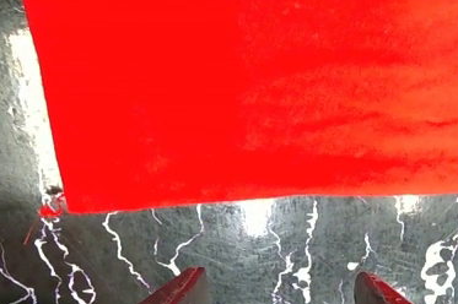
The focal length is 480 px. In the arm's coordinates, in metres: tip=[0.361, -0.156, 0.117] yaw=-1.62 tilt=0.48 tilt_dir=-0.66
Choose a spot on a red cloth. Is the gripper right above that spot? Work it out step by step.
Red cloth: pixel (233, 59)
Where the gripper would land: (224, 167)
Offset right in the image ≈ 0.005 m
Offset up in the image ≈ 0.051 m
Image right, in the arm's axes = (cos(yaw), sin(yaw)) = (cos(-1.62), sin(-1.62)) = (-0.049, -0.999)
Image up, in the arm's axes = (-sin(yaw), cos(yaw)) = (0.999, -0.049)
Move = offset right × image right + offset up × image up = 0.005 × (-0.049, -0.999) + 0.051 × (0.999, -0.049) = (0.051, -0.007) m
Goal = tip + move = (0.361, -0.156) + (0.051, -0.007) = (0.412, -0.163) m
Distance to move = √(0.051² + (-0.007)²) = 0.051 m
Lined up (within 0.02 m)? 0.051 ≥ 0.02, so no
